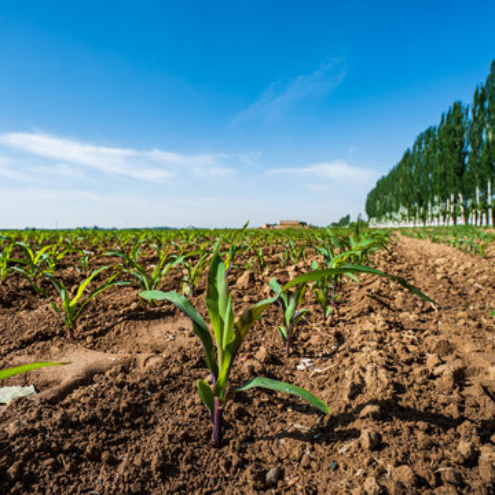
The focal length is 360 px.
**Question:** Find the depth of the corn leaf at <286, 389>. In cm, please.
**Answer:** About 34.4 cm from the camera.

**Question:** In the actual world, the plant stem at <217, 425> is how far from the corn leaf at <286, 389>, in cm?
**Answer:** It comes to 8.8 cm.

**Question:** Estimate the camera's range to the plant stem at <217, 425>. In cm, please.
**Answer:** 37.6 cm.

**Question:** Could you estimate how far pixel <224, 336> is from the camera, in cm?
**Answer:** Pixel <224, 336> sits about 36.9 cm away.

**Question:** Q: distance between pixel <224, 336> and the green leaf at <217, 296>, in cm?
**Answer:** It comes to 4.2 cm.

